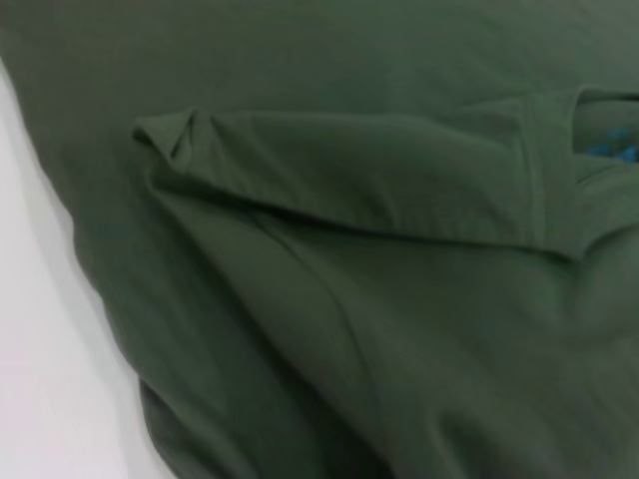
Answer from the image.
Of the spot at pixel [237, 124] and the spot at pixel [301, 356], which sits deeper in the scene?
=> The spot at pixel [237, 124], it's more distant.
Of the spot at pixel [183, 462] and the spot at pixel [507, 251], which sits deeper in the scene?
=> The spot at pixel [507, 251], it's more distant.
How far back from the lens is the spot at pixel [206, 157], in cm?
=> Its depth is about 25.6 cm.
The spot at pixel [29, 21] closer than 10 cm to the lens? (Y/N)
=> N.
From the camera, how far is the spot at pixel [173, 79], in cm?
=> Roughly 28.7 cm from the viewpoint.
For the log: distance between the spot at pixel [206, 157] and the spot at pixel [29, 21], in cm?
=> Looks like 11.1 cm.
